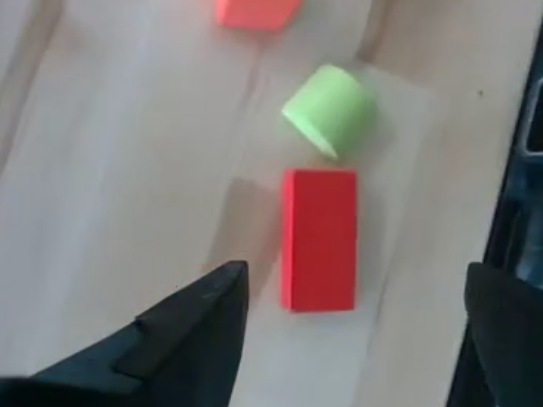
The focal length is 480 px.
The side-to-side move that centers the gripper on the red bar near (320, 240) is 1.1 centimetres to the left.
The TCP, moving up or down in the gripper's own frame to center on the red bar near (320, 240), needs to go 2.6 centimetres down.
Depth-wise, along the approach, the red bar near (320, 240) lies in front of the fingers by 8.3 centimetres.
